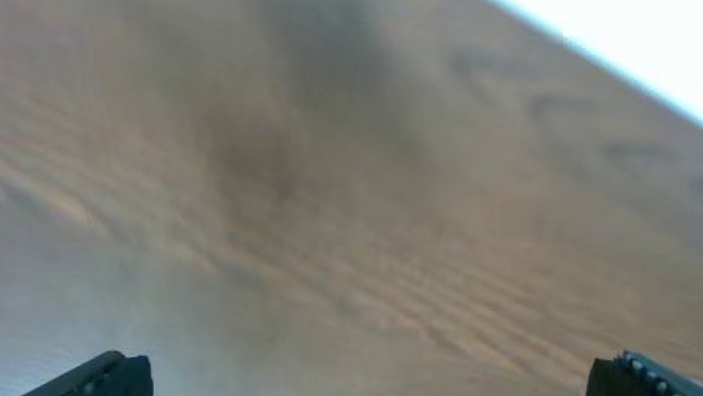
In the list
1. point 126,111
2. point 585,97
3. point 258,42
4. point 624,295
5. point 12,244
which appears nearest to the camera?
point 12,244

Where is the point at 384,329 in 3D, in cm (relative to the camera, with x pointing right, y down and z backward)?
(2.6, 10.0, -36.6)

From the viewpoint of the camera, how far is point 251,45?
0.379 meters

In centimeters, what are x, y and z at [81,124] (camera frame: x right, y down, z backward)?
(-17.6, -4.8, -32.6)

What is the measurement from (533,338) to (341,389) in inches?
7.01

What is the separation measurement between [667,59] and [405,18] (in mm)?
293

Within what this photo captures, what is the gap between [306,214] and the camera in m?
0.365

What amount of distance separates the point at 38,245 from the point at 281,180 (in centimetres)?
15.8

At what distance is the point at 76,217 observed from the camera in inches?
12.35

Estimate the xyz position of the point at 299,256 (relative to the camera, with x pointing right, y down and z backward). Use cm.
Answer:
(-3.7, 4.3, -35.7)

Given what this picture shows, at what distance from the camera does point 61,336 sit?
0.297m

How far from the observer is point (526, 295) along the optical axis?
0.417m

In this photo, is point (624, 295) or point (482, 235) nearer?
point (482, 235)

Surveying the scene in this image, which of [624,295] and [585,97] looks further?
[585,97]

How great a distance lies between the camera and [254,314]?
33.7cm

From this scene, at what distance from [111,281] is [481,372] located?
282mm

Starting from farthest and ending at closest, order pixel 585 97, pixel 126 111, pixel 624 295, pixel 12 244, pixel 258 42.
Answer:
pixel 585 97 → pixel 624 295 → pixel 258 42 → pixel 126 111 → pixel 12 244

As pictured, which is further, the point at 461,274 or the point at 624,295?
the point at 624,295

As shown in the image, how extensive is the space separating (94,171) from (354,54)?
0.216m

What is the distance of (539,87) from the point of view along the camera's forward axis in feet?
1.555

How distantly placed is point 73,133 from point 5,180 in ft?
0.156

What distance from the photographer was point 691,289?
49.0cm

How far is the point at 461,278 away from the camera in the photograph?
1.306 feet
